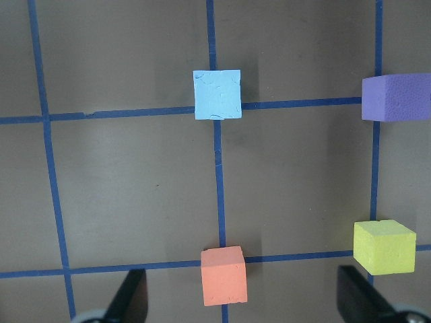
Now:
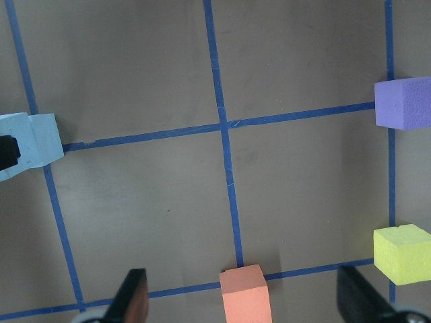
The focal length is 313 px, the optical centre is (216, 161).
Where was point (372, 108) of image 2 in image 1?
[359, 102]
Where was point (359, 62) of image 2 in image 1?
[349, 57]
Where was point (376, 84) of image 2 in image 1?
[363, 80]
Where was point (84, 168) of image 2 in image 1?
[81, 137]
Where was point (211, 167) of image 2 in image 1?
[202, 146]
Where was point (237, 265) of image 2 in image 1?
[219, 245]
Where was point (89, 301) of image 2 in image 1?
[74, 267]
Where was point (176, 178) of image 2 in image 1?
[167, 155]
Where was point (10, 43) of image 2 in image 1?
[24, 15]
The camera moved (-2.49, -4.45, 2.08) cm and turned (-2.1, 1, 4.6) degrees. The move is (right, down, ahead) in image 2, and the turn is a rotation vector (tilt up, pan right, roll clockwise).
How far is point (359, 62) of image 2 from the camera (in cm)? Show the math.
Same point in image 1: (349, 57)
Lens distortion: small
With the camera's turn undone = (349, 57) rotated by (2.1, -1, -4.6) degrees = (335, 35)
Shift in y = 35 − 62 = -27 px
Pixels from centre = 35 − 161 = -126 px
Depth = (focal length × move down − pixels from centre × move ahead) / shift = (313 × (-4.45) − (-126) × 2.08) / (-27) = (-1392.85 − (-262.08)) / (-27) = -1130.77 / (-27) = 41.9 cm
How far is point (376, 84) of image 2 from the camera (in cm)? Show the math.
Same point in image 1: (363, 80)
Lens distortion: small
With the camera's turn undone = (363, 80) rotated by (2.1, -1, -4.6) degrees = (351, 57)
Shift in y = 57 − 84 = -27 px
Pixels from centre = 57 − 161 = -104 px
Depth = (focal length × move down − pixels from centre × move ahead) / shift = (313 × (-4.45) − (-104) × 2.08) / (-27) = (-1392.85 − (-216.32)) / (-27) = -1176.53 / (-27) = 43.6 cm
